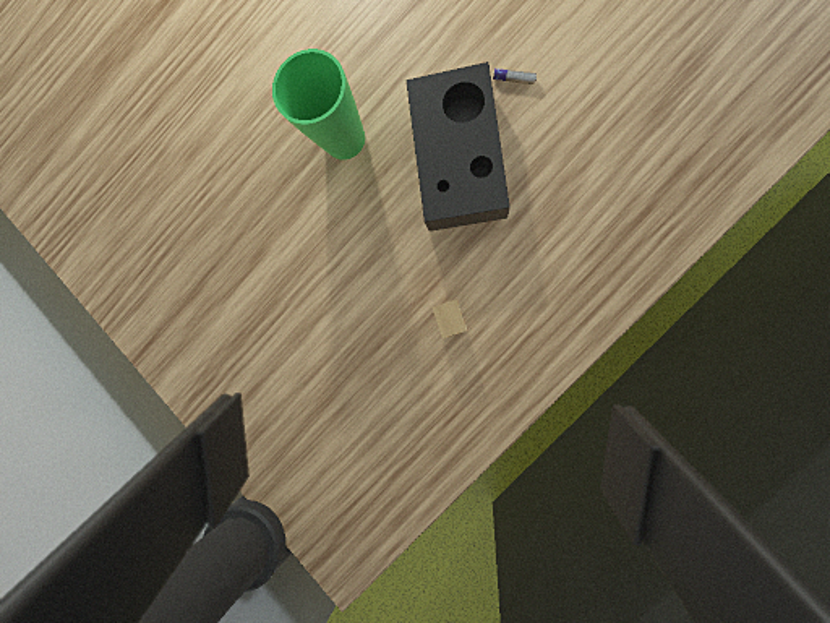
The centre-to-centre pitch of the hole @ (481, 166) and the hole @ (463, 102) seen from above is 6.9 cm.
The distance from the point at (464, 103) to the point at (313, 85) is 15.7 cm.
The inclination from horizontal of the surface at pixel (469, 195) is 0°.
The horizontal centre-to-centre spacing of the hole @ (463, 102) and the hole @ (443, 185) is 8.7 cm.
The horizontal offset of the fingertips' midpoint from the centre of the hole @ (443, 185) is 17.7 cm.
